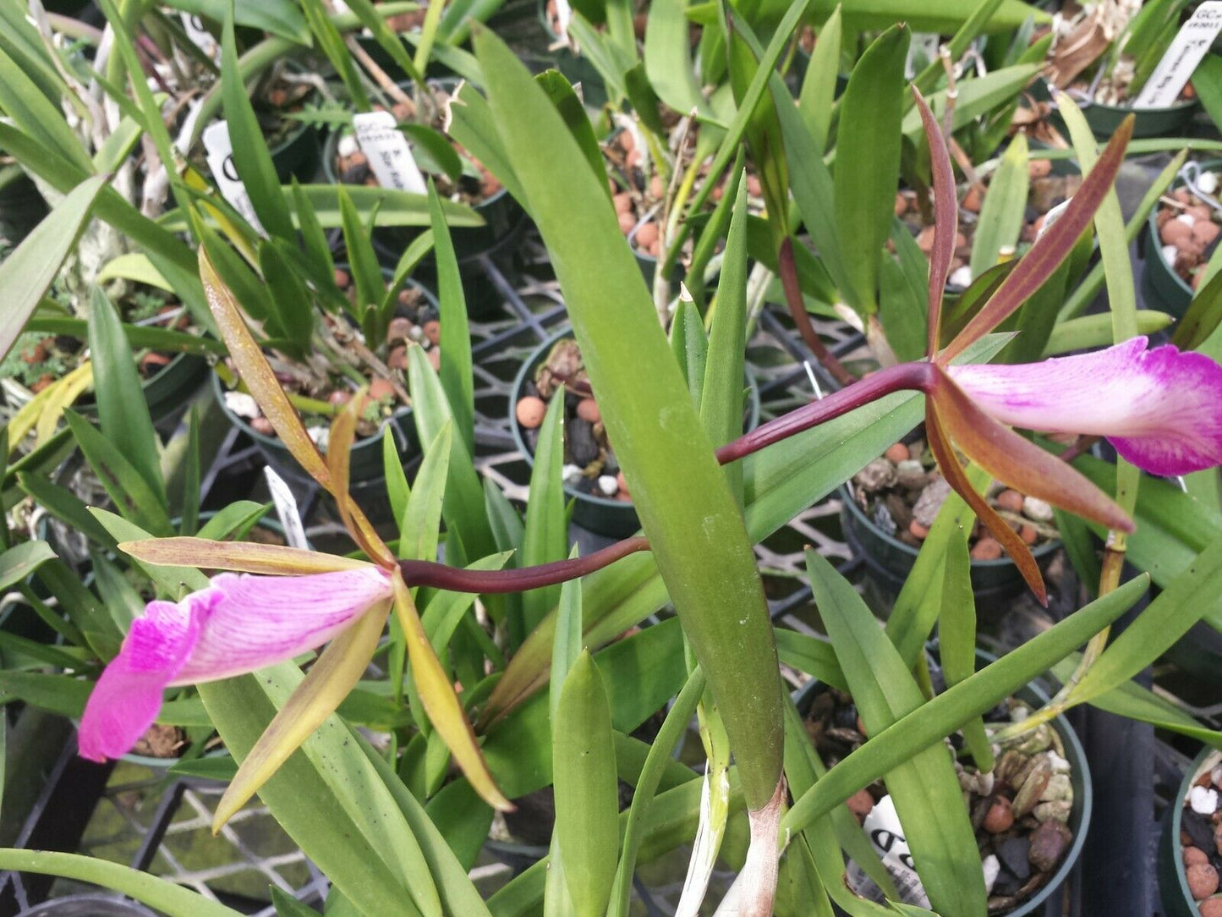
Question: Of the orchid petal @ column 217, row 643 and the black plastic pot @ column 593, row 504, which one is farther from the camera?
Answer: The black plastic pot

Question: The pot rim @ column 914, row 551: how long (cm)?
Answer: ~8.5 centimeters

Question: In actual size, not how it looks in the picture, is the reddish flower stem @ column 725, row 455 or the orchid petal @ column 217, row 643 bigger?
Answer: The reddish flower stem

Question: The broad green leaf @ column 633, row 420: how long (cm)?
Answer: ~14.5 centimeters

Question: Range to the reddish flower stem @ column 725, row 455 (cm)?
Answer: ~26.7 centimeters

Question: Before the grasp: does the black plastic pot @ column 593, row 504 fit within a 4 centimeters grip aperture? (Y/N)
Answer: N

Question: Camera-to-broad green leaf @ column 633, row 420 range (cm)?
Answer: ~21.5 centimeters

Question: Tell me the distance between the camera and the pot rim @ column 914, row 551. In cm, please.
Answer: ~47.9 centimeters

